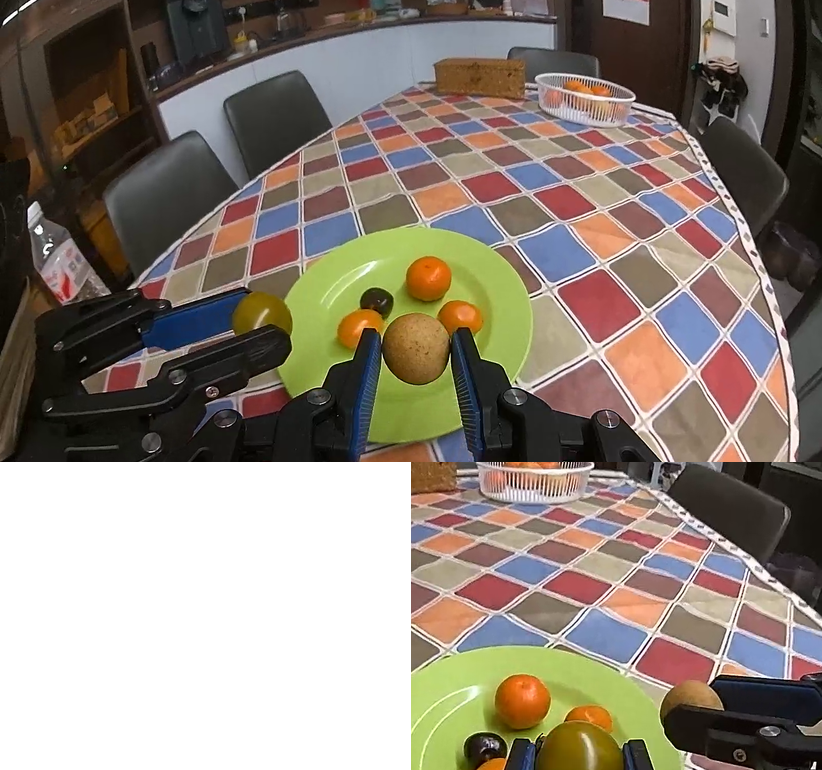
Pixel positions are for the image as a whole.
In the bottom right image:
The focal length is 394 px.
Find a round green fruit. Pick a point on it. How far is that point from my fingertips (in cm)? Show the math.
Where the fingertips would meet: at (577, 753), depth ≈ 13.1 cm
Round green fruit: at (581, 763), depth ≈ 10.9 cm
Forward = object depth − fingertip depth = 10.9 − 13.1 = -2.2 cm
Right of the fingertips ≈ 0.1 cm
Down from the fingertips ≈ -0.3 cm
Straight-line distance = √(forward² + right² + down²) = √((-2.2)² + 0.1² + (-0.3)²) = 2.2 cm
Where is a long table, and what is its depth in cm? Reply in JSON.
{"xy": [519, 575], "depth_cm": 49.2}
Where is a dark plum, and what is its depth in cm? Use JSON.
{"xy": [485, 749], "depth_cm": 23.9}
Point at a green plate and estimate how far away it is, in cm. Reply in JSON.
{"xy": [429, 767], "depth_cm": 24.5}
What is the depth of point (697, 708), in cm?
13.9
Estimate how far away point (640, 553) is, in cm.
59.2
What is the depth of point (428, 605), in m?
0.415
